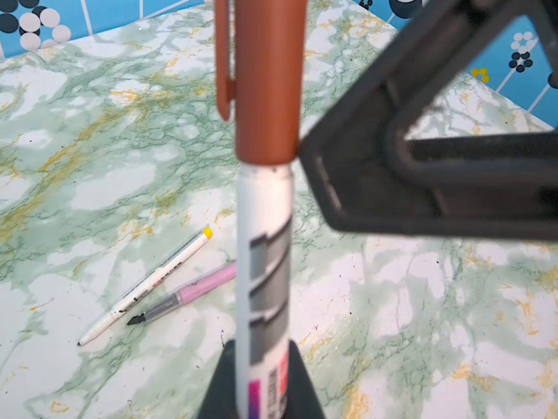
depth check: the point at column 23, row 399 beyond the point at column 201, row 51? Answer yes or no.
No

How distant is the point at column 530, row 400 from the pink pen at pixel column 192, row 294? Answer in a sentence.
The pink pen at pixel column 192, row 294 and the point at column 530, row 400 are 28.2 centimeters apart.

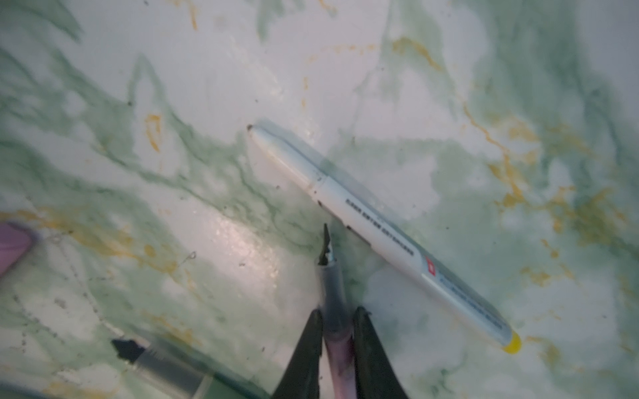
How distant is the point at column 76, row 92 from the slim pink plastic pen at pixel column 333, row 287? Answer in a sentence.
The slim pink plastic pen at pixel column 333, row 287 and the point at column 76, row 92 are 11.3 centimeters apart.

